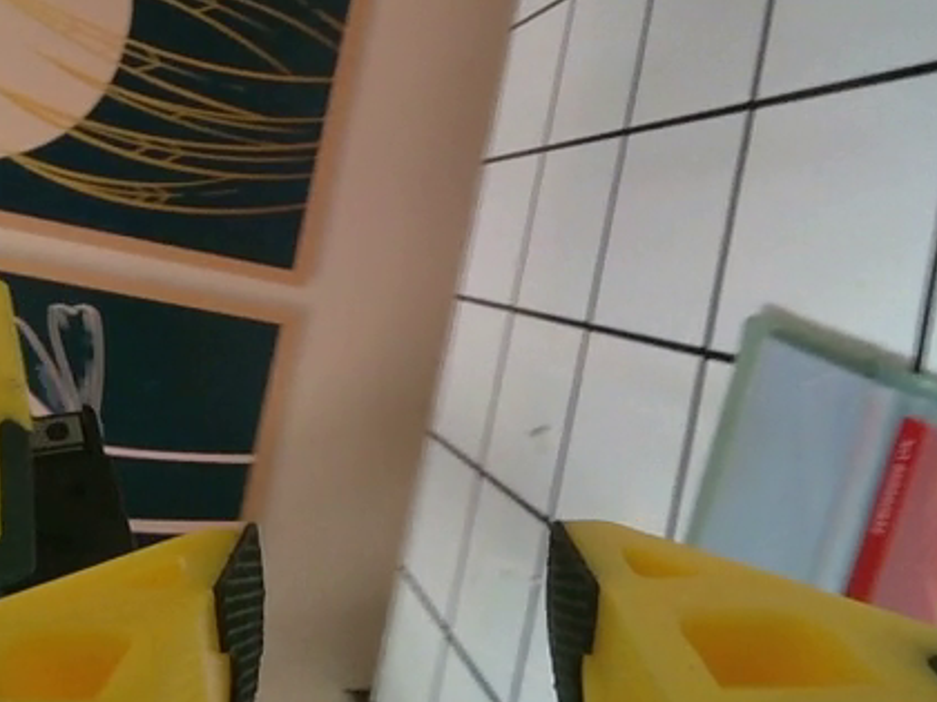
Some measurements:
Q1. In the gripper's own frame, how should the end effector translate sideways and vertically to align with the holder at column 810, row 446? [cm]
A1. 12.8 right and 10.3 down

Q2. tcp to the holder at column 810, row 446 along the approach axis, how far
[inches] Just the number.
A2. 5.7

